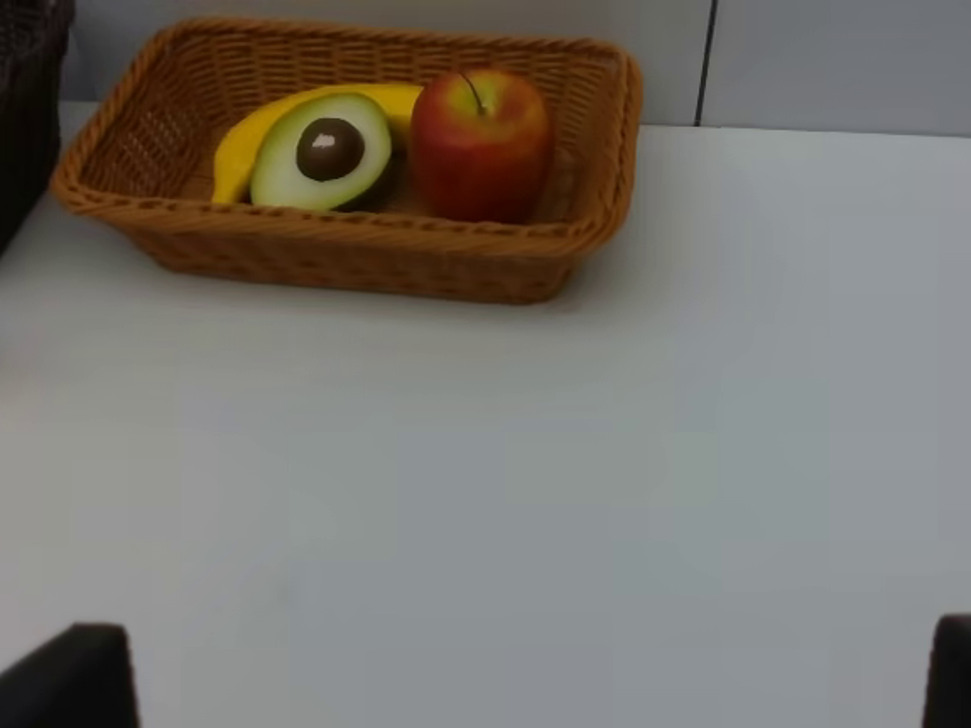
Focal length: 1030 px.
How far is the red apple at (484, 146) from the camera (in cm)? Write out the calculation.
True span ≈ 7.7 cm
Edge pixels: (409, 146), (553, 146)
Span in the image = 553 - 409 = 144 px
Distance from the camera = focal length · true span / span in the image = 1030 · 7.7 / 144 = 55.1 cm
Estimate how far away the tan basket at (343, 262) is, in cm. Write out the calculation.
True span ≈ 29.6 cm
Edge pixels: (72, 143), (633, 176)
Span in the image = √((633 - 72)² + (176 - 143)²) = 562 px
Distance from the camera = focal length · true span / span in the image = 1030 · 29.6 / 562 = 54.2 cm
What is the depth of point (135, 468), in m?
0.485
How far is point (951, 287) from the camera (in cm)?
57.8
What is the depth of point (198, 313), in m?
0.557
